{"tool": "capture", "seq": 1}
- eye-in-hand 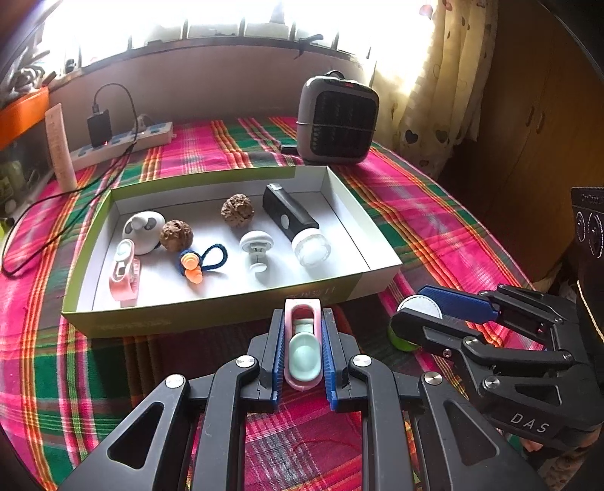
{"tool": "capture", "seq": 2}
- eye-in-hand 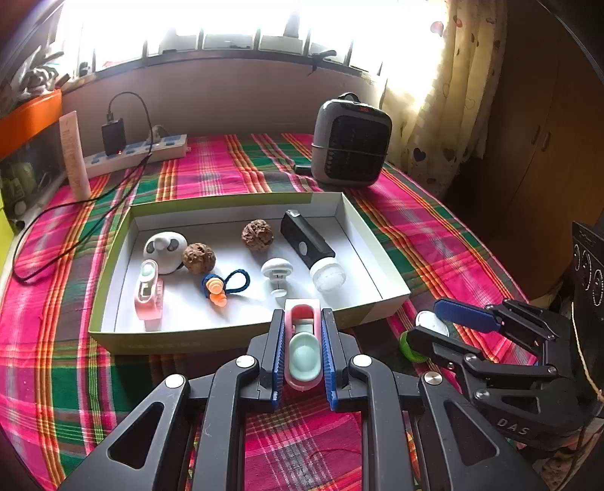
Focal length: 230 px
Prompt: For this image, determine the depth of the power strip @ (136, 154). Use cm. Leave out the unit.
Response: 31.1

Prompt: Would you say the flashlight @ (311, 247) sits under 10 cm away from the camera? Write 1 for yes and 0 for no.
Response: 0

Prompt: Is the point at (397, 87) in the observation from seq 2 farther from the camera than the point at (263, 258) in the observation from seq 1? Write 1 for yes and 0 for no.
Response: 1

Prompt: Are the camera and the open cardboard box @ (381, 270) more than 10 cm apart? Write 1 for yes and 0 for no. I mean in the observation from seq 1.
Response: 1

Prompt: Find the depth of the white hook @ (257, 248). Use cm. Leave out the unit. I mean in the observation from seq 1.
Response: 17.1

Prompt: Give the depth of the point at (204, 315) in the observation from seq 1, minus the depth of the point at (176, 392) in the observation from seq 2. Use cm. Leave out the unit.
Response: 6.7

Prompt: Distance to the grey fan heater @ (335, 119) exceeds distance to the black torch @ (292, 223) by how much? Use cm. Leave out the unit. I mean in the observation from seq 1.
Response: 8.5

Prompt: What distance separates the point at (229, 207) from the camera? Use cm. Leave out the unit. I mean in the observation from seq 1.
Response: 19.2

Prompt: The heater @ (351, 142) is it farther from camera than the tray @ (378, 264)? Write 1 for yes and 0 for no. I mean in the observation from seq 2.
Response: 1

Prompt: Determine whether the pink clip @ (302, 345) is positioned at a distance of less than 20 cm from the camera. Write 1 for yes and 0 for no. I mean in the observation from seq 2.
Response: 1

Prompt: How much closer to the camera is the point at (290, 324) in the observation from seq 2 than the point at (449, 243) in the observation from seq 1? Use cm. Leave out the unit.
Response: 14.2

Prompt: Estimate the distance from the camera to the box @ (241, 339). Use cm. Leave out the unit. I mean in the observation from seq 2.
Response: 14.1

